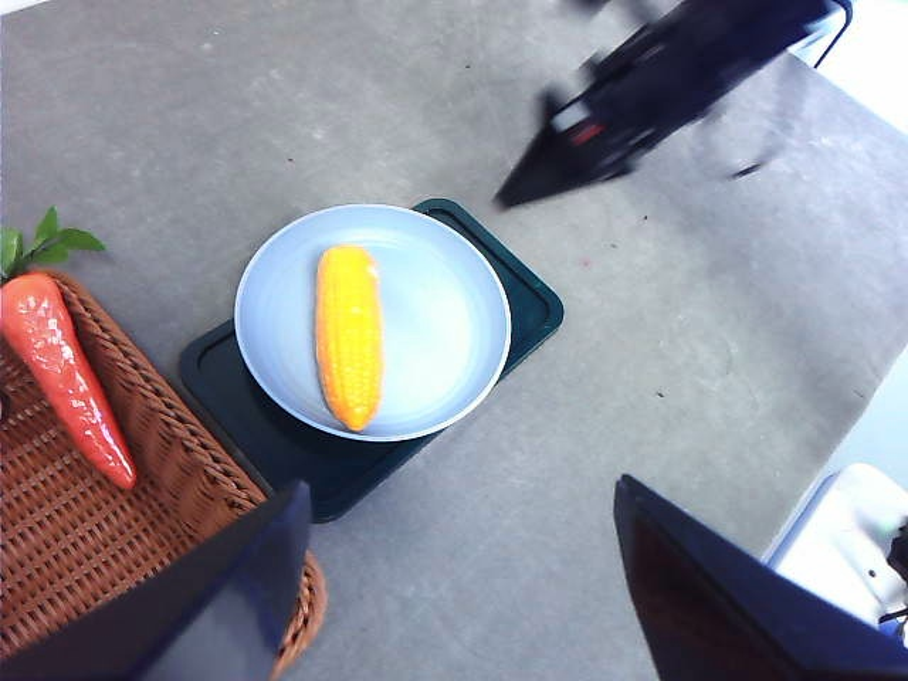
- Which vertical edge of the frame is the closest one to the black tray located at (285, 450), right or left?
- left
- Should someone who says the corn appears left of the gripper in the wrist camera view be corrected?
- no
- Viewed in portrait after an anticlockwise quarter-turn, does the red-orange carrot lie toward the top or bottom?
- bottom
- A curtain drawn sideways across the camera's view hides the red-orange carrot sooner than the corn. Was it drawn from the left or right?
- left
